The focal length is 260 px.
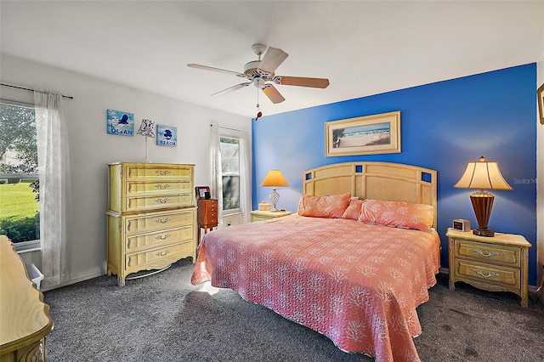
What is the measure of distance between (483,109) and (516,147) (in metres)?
0.55

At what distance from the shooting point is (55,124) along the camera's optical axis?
9.46 feet

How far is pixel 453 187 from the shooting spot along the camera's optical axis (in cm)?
327

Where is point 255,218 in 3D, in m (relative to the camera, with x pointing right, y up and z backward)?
(-0.29, -0.66, -4.53)

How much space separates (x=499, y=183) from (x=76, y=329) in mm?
4180

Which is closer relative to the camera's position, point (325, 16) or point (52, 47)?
point (325, 16)

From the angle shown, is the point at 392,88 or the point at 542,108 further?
the point at 392,88

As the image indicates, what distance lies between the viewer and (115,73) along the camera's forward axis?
10.2ft

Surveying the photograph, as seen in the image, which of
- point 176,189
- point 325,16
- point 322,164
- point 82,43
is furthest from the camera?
point 322,164

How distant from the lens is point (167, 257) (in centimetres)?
341

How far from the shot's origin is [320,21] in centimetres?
206

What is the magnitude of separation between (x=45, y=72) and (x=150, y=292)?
8.82 ft

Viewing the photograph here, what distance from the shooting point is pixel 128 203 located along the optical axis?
3.10m

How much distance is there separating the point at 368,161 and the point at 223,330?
9.84ft

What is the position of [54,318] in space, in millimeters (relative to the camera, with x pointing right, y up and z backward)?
(-1932, -1221, -2316)

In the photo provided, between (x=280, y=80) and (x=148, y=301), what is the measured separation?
255 cm

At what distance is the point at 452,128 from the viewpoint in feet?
10.7

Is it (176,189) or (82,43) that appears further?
(176,189)

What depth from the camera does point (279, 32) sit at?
2205 mm

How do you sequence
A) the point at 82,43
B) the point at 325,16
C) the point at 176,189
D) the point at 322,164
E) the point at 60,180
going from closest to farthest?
1. the point at 325,16
2. the point at 82,43
3. the point at 60,180
4. the point at 176,189
5. the point at 322,164

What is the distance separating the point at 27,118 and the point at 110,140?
2.69ft

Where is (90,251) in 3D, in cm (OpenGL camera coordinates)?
(-227, -89, -326)

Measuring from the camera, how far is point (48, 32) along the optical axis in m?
2.21
